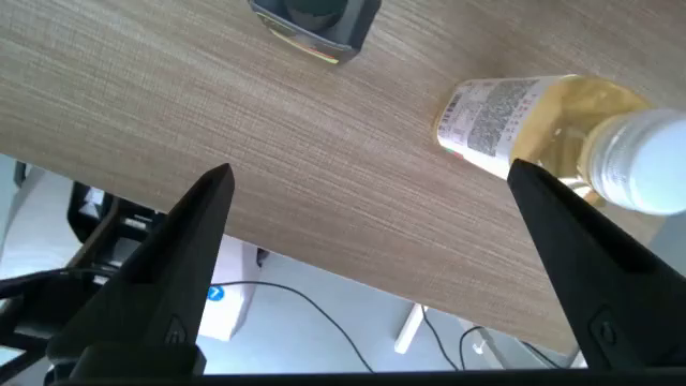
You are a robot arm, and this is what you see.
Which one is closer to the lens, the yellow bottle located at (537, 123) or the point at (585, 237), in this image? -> It's the point at (585, 237).
